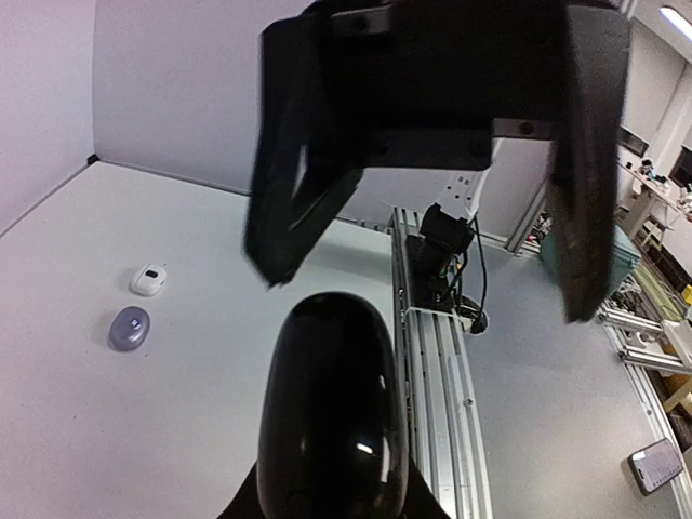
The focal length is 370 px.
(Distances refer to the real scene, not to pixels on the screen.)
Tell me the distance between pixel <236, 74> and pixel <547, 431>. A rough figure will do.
83 centimetres or so.

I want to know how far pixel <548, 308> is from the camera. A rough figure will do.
The depth is 69 centimetres.

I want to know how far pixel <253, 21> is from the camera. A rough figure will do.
Looks like 59 centimetres.

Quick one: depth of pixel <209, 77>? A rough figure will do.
The depth is 65 centimetres.

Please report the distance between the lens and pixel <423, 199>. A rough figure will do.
It's roughly 80 centimetres from the lens.

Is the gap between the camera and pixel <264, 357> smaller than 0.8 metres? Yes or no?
Yes.

